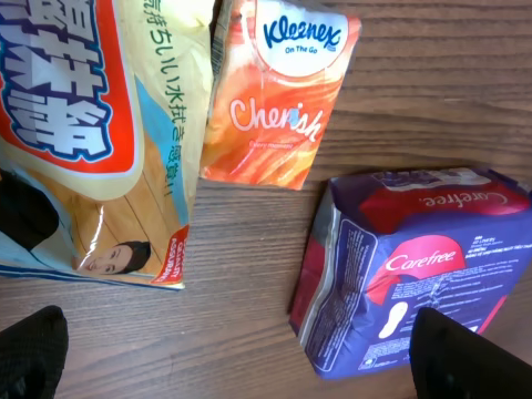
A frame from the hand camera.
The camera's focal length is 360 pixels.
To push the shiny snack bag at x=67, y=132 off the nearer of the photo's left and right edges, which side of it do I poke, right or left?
Right.
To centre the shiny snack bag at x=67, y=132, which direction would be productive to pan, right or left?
Left.
